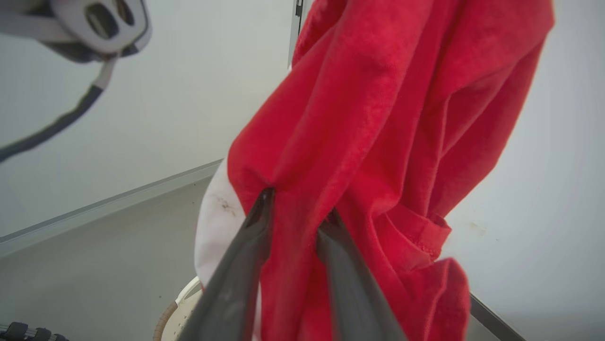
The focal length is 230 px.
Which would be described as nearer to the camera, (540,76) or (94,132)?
(540,76)

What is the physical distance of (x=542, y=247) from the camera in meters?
0.395

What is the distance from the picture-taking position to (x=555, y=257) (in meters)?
0.382

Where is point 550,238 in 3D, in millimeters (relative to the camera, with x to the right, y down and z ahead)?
(436, 90, 382)

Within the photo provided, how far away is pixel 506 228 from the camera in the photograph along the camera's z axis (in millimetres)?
437

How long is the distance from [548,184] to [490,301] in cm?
29.5

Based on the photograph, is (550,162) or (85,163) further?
(85,163)

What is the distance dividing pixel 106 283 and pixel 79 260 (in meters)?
0.098

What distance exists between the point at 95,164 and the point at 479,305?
0.952m

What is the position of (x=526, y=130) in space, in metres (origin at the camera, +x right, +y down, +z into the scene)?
(0.376, -0.093, 0.371)

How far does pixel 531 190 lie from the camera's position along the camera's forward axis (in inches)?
15.30

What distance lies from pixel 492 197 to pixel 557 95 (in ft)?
0.641

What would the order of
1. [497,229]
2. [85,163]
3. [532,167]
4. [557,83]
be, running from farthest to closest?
[85,163] → [497,229] → [532,167] → [557,83]

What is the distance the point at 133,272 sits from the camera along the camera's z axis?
51.3 cm

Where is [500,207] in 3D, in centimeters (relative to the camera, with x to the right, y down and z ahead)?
(38.6, 4.1, 43.7)

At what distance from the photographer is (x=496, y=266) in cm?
47.3

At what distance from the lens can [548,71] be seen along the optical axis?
0.326 m

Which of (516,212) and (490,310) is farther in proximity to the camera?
(490,310)

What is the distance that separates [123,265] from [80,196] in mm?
204

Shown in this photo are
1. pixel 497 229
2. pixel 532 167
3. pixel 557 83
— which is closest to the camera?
pixel 557 83

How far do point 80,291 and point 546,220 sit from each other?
0.891 meters

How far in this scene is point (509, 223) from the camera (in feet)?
1.412

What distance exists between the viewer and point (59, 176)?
0.501 metres
